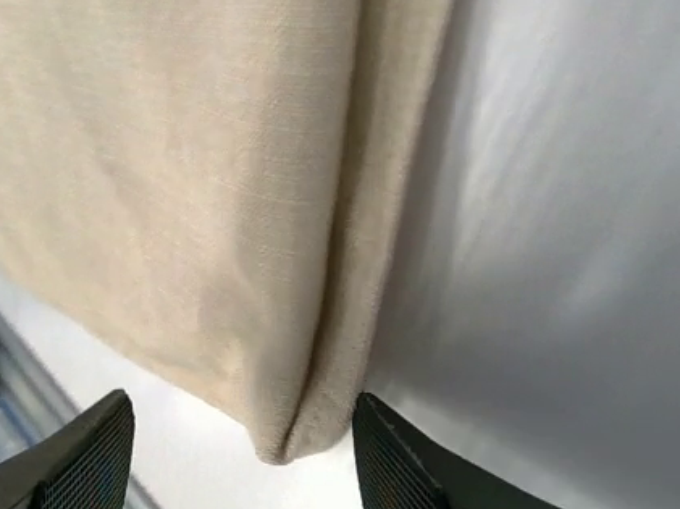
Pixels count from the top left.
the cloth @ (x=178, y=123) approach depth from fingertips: 7.3 centimetres.
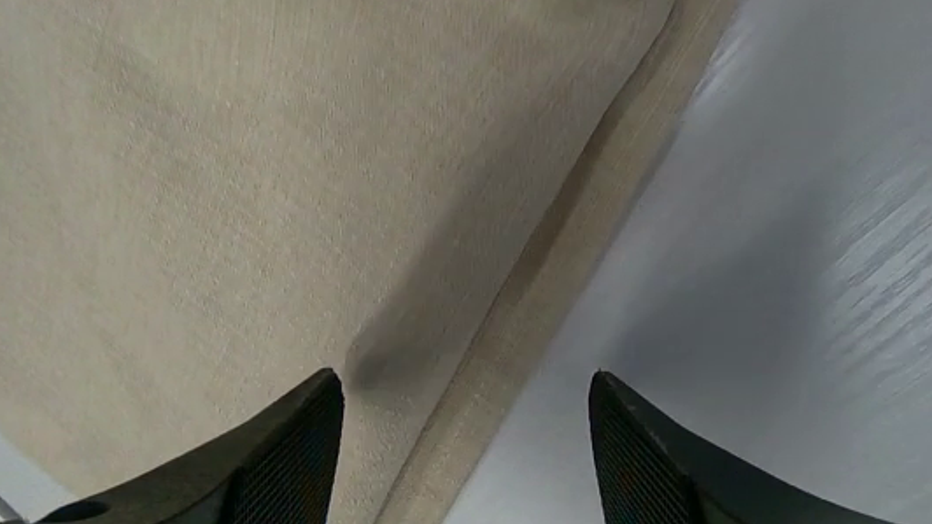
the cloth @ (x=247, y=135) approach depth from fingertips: 5.1 centimetres.
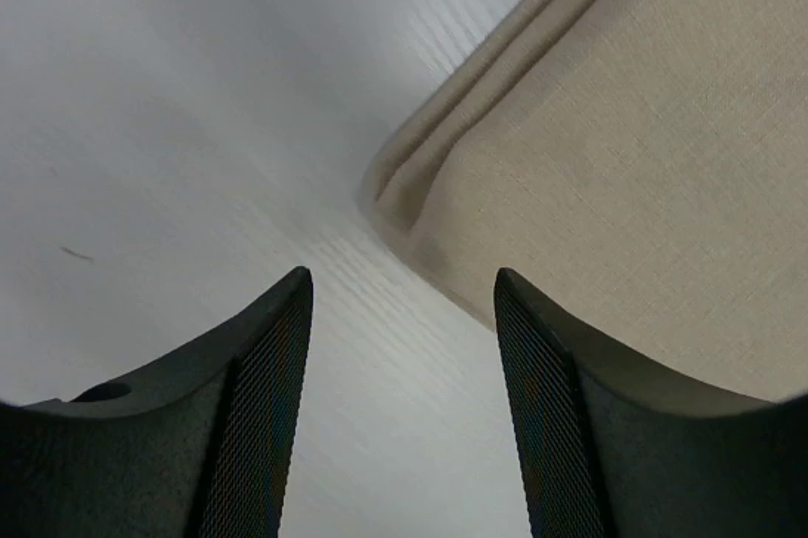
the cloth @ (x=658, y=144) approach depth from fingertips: 5.9 centimetres.
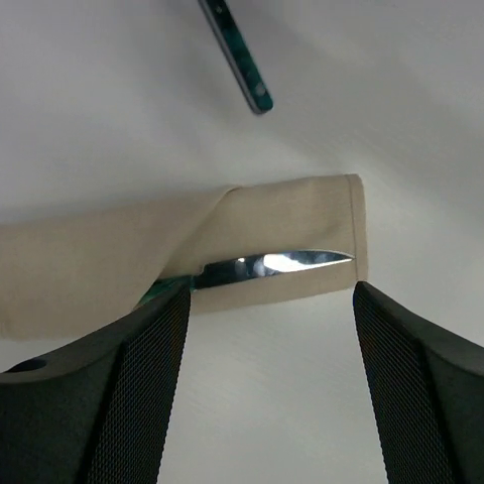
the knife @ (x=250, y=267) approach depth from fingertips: 8.9 centimetres.
